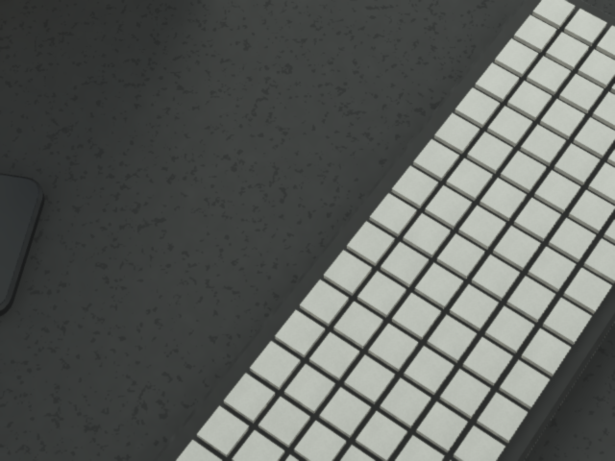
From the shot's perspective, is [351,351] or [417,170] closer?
[351,351]

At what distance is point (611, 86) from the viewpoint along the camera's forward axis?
2.082 ft

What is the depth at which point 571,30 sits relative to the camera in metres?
0.648

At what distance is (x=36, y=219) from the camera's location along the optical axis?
1.984 feet

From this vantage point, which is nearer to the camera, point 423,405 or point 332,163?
point 423,405

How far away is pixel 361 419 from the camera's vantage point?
544 millimetres

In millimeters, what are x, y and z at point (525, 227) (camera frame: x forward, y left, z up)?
(591, -103, 2)

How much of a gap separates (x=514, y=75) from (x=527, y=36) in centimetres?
2.6

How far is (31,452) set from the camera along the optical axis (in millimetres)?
553

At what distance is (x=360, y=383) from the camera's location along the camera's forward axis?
552mm

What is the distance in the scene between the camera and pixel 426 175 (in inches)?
23.80

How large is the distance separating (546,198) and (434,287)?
0.073 m

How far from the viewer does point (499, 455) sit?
53.8cm

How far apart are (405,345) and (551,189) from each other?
110mm

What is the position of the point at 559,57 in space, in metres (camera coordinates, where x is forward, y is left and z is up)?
(0.640, -0.129, 0.089)

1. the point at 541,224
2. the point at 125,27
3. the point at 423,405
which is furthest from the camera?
the point at 125,27

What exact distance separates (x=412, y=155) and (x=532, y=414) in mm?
142

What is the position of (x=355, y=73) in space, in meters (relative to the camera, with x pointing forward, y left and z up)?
(0.654, -0.025, 0.082)

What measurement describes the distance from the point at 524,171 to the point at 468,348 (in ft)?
0.319

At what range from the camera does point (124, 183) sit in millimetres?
621

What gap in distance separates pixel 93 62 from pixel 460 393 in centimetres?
26.2

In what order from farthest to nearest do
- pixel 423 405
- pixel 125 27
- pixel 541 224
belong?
pixel 125 27, pixel 541 224, pixel 423 405

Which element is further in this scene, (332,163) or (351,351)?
(332,163)
